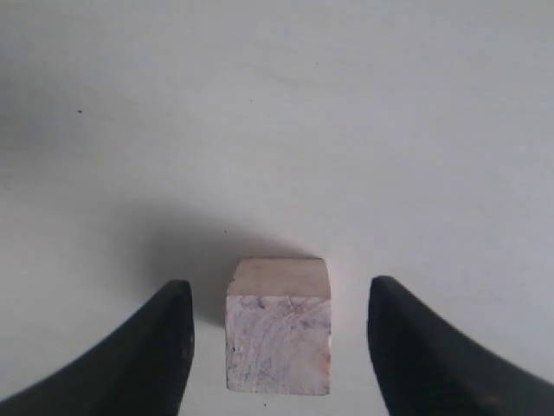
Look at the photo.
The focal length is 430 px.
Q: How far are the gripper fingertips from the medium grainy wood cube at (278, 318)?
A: 3.7 cm
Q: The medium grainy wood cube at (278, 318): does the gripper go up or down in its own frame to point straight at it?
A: down
